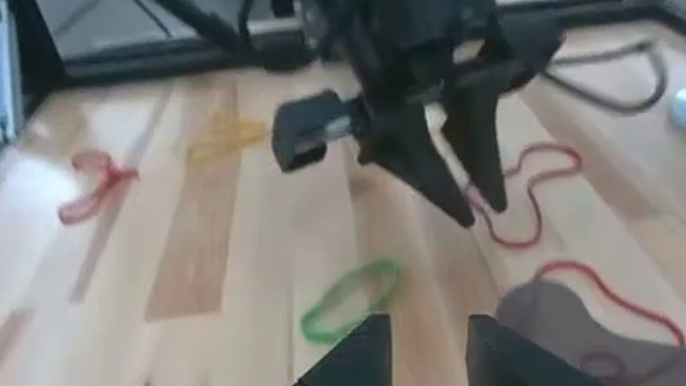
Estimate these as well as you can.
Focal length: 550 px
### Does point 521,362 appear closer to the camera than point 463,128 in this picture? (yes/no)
yes

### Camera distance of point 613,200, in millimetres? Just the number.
378

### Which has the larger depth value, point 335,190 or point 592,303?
point 335,190

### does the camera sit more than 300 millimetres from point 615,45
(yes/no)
yes

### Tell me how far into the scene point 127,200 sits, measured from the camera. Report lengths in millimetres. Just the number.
451

